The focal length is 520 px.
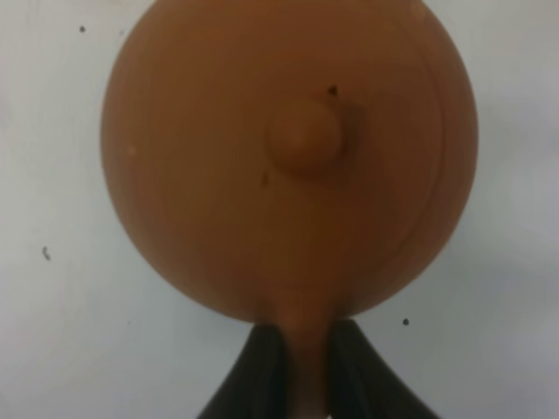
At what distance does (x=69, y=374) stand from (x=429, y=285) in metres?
0.162

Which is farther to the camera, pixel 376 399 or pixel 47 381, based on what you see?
pixel 47 381

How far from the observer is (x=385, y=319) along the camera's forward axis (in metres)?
0.244

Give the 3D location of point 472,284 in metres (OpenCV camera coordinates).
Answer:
(0.091, 0.033, 0.248)

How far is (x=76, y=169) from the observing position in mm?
215

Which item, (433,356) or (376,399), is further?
(433,356)

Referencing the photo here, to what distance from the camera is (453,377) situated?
249 mm

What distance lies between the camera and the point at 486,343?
9.88 inches

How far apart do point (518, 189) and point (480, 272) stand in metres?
0.042

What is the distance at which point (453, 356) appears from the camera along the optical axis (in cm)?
24.9

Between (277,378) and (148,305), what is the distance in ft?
0.456

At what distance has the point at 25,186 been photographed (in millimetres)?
214

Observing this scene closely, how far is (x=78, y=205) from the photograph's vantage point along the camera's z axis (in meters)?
0.217

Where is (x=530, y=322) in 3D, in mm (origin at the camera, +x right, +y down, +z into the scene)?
(121, 52, 253)

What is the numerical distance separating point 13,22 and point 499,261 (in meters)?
0.233

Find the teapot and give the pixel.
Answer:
[288,157]

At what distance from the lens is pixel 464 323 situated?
0.818 feet
